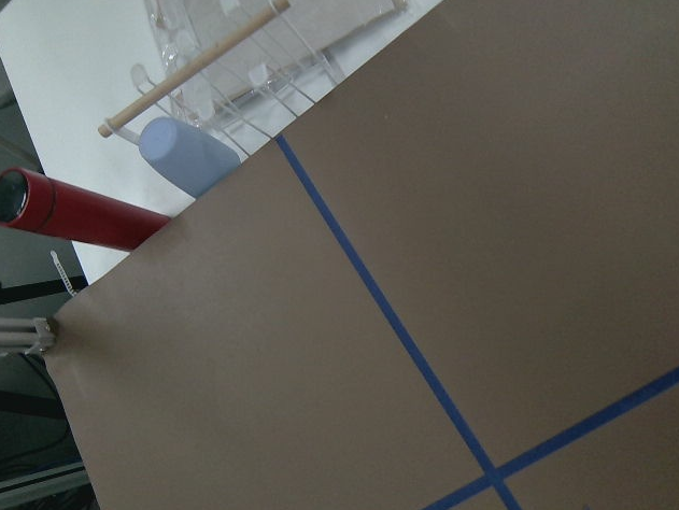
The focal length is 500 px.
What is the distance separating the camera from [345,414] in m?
0.474

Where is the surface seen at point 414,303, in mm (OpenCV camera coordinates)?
(70, 46, 466)

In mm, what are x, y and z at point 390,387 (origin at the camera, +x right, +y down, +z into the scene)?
(47, 123, 463)

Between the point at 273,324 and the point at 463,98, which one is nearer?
the point at 463,98

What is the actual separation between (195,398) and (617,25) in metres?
0.544

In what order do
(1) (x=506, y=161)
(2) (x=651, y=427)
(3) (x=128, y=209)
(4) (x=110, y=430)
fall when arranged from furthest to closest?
(3) (x=128, y=209)
(4) (x=110, y=430)
(1) (x=506, y=161)
(2) (x=651, y=427)

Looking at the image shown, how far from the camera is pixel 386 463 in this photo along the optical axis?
454 mm

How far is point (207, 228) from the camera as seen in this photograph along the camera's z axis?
564mm

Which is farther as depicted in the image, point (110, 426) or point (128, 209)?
point (128, 209)

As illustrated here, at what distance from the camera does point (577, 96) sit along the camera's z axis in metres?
0.441

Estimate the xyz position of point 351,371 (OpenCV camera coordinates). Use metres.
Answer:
(0.011, 0.112, 0.479)

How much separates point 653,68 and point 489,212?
180 millimetres

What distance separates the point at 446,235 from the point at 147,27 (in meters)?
0.583

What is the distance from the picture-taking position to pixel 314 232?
0.515 m

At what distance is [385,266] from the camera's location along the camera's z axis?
0.482 m

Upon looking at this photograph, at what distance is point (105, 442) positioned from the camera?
571 mm

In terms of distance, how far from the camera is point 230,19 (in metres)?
0.632

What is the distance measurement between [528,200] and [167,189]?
1.576 ft

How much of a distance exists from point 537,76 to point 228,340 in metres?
0.399

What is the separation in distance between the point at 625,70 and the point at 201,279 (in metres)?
0.459

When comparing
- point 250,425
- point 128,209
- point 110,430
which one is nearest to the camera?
point 250,425

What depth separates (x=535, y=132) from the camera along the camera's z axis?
0.450 meters

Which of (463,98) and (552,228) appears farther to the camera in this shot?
(463,98)
